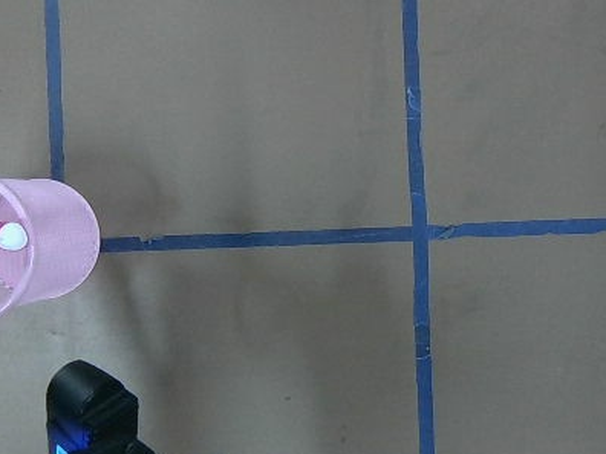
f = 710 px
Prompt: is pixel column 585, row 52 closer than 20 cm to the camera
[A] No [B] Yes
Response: [A] No

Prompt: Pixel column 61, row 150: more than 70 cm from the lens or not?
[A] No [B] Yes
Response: [A] No

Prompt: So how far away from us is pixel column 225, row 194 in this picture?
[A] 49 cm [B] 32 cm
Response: [A] 49 cm

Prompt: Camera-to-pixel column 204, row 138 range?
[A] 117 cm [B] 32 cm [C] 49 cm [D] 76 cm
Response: [C] 49 cm

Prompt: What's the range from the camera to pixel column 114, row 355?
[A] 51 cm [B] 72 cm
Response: [A] 51 cm

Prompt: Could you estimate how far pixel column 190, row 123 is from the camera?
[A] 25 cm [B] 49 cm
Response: [B] 49 cm

